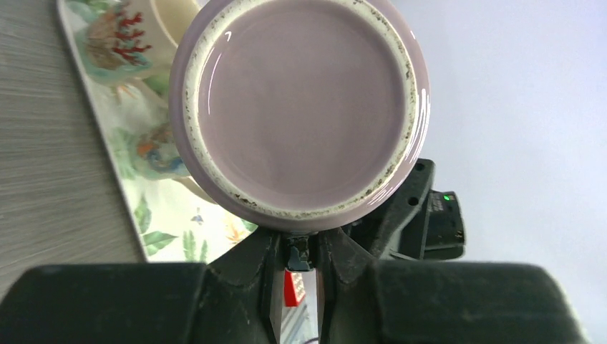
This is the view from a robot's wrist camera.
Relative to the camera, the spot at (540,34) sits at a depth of 64.2 cm.
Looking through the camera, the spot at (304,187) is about 9.5 cm away.
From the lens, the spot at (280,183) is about 9.5 cm away.
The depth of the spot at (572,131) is 64.9 cm.
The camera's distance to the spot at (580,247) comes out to 67.3 cm.
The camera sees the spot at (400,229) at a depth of 21.0 cm.
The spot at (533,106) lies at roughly 66.3 cm from the camera.
